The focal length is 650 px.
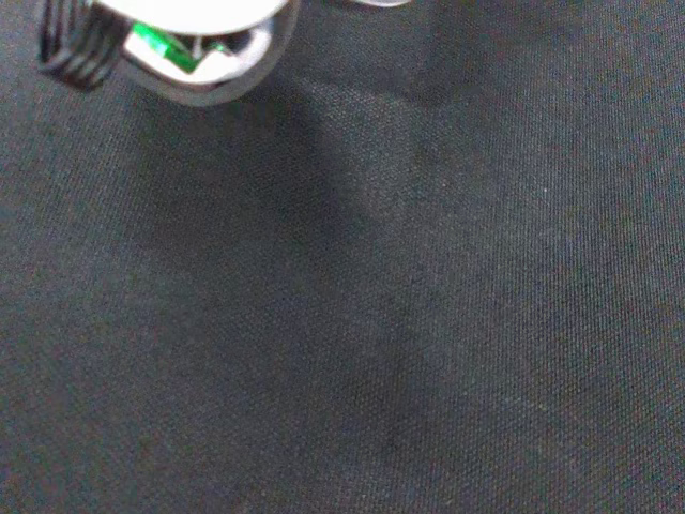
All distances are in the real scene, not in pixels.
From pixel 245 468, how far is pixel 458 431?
0.04m

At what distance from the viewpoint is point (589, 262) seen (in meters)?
0.13

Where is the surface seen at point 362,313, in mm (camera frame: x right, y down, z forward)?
(3, 10, 114)

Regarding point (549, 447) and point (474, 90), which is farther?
point (474, 90)

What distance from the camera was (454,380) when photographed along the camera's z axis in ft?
0.37

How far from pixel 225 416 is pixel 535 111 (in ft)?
0.29

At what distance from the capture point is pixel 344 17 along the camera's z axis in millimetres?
142

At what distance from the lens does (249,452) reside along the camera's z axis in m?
0.10

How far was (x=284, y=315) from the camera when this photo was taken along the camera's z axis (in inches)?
4.39

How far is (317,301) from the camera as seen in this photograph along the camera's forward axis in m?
0.11

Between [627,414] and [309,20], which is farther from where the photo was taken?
[309,20]

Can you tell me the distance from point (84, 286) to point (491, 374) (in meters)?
0.07

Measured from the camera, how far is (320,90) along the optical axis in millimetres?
133

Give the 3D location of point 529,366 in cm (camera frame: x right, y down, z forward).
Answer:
(3.2, 1.9, 11.5)

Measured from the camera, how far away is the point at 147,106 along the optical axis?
125mm

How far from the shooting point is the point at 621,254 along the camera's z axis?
128 mm

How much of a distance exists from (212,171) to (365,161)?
29 mm

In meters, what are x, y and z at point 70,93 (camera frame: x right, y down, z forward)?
(-0.051, -0.031, 0.123)

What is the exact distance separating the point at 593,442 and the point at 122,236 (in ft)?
0.29

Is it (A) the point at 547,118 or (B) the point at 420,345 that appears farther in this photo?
(A) the point at 547,118
